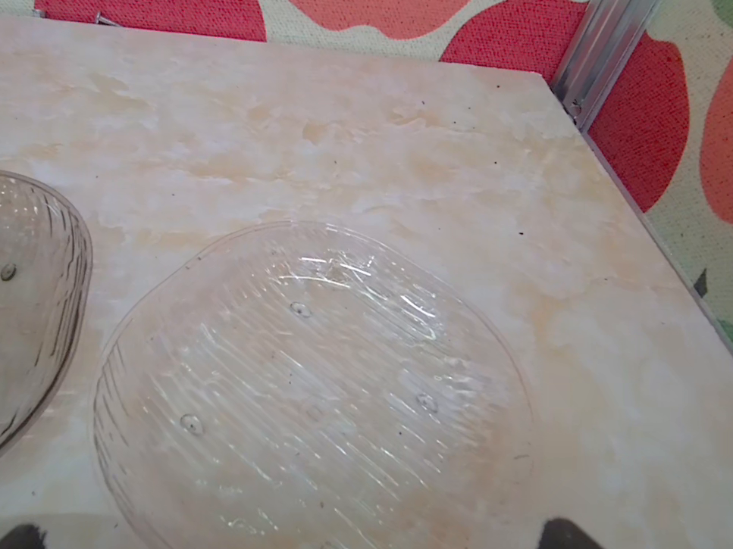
- whats closer to the camera point (x=346, y=520) or point (x=515, y=327)
- point (x=346, y=520)
- whats closer to the camera point (x=149, y=401) or point (x=527, y=445)
- point (x=149, y=401)
- whats closer to the camera point (x=577, y=74) or point (x=122, y=315)
- point (x=122, y=315)
- Estimate the distance that separates point (x=527, y=445) and point (x=149, y=401). Use meters.
- 0.147 meters
- What's the camera depth reading for point (x=348, y=319), in meters?
- 0.230 meters
- how far between point (x=346, y=520) and point (x=577, y=74)
Use meters.
- 0.407 meters
